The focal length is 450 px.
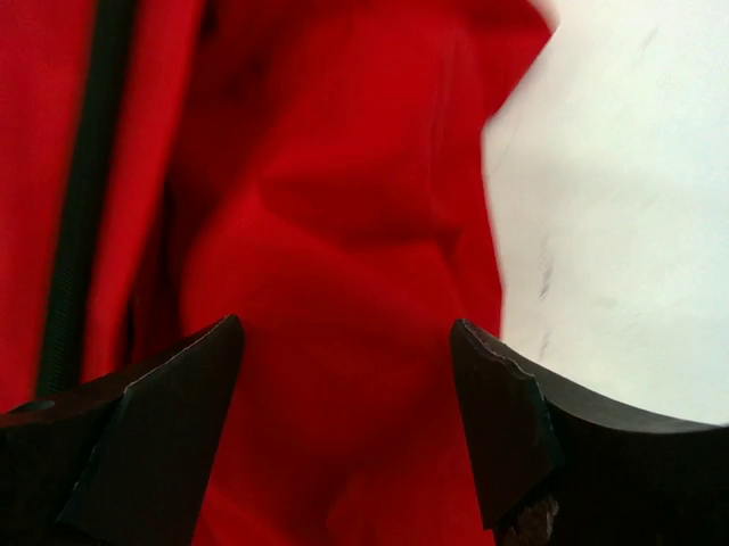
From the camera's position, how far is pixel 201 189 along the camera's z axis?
0.613ft

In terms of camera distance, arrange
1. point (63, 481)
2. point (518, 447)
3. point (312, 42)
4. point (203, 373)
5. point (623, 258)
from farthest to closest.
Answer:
point (623, 258)
point (312, 42)
point (203, 373)
point (518, 447)
point (63, 481)

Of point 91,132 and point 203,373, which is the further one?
point 91,132

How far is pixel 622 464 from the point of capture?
5.3cm

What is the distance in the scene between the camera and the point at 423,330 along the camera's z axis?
0.522 feet

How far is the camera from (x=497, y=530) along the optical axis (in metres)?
0.10

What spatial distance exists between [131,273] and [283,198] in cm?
6.0

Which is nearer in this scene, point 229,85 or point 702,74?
point 229,85

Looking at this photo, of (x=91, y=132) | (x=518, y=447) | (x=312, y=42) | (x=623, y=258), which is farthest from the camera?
(x=623, y=258)

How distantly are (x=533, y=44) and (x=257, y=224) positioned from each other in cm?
19.3

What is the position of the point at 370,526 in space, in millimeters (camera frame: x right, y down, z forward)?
(2, 93, 167)

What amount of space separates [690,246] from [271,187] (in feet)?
0.71

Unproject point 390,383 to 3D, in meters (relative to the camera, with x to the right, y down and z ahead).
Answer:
(0.009, 0.037, 0.159)

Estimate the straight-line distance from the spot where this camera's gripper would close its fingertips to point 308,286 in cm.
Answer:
2.0

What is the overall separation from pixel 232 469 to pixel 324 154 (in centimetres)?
11.8

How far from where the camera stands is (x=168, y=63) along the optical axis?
0.16 meters

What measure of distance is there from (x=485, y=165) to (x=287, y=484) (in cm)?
20.1

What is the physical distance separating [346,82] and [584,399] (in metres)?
0.14

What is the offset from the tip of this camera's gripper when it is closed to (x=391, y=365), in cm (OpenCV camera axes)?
(1.6, 1.4, 0.9)

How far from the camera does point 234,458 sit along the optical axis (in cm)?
15.9

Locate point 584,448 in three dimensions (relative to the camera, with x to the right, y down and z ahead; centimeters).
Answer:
(3.1, 2.4, 6.2)

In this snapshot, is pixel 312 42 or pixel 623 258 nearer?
pixel 312 42

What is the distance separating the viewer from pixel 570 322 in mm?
235

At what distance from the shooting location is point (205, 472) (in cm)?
11.7

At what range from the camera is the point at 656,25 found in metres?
0.26

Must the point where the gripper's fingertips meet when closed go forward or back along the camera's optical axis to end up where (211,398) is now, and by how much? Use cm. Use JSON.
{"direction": "back", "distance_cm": 3.0}

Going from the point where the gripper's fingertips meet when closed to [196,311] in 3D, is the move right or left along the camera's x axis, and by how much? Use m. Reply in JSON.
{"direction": "left", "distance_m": 0.054}
